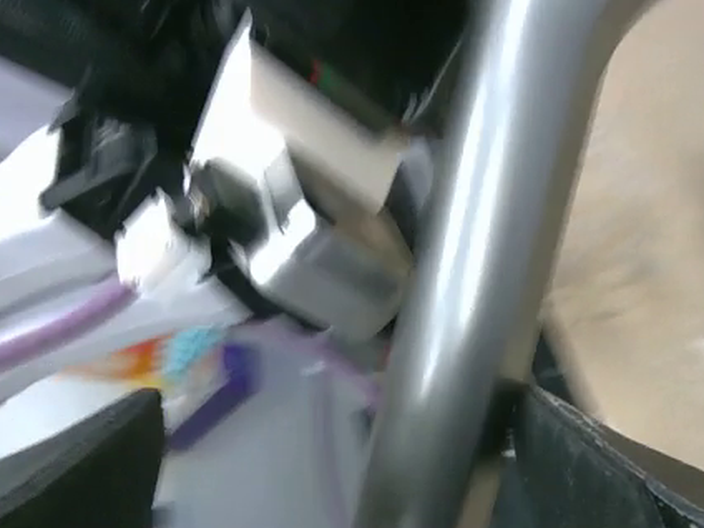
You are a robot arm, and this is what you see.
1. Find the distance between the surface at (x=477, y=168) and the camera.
13.7 cm
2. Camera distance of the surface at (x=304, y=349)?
52.4 cm
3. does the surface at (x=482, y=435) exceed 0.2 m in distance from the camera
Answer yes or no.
no
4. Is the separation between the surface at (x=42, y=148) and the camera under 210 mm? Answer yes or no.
no
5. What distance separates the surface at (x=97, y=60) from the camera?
23.2 cm
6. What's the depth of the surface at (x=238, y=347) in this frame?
62.1 cm
